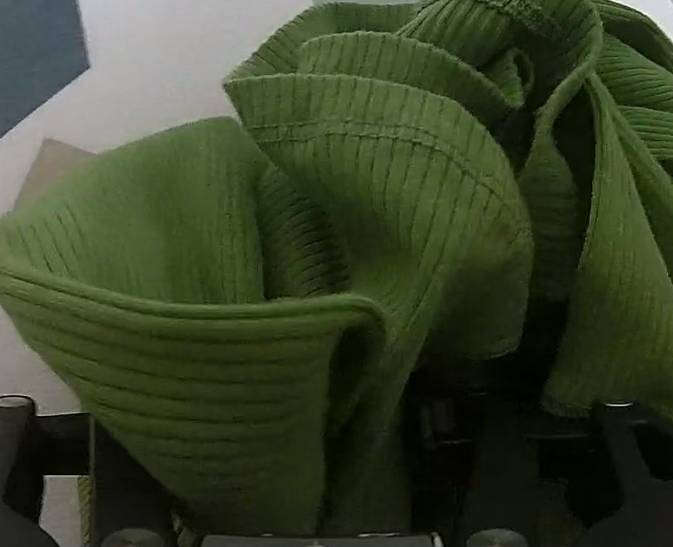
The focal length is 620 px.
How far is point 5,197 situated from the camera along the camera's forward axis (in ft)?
0.674

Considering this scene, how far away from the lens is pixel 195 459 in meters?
0.073

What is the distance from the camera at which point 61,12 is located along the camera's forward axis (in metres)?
0.250

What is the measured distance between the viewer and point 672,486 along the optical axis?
67 mm

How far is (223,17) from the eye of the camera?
257 millimetres

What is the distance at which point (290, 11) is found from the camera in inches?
10.34

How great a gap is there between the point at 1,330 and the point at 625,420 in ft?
0.598

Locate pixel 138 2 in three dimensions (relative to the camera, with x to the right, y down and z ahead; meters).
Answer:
(-0.091, -0.123, 0.257)

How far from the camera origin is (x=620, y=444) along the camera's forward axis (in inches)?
3.15

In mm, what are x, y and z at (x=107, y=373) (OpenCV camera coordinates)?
(-27, 12, 69)

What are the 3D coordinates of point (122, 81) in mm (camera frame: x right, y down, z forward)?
(-88, -78, 235)

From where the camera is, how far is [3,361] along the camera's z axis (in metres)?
0.180

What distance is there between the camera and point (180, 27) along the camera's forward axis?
25.1cm
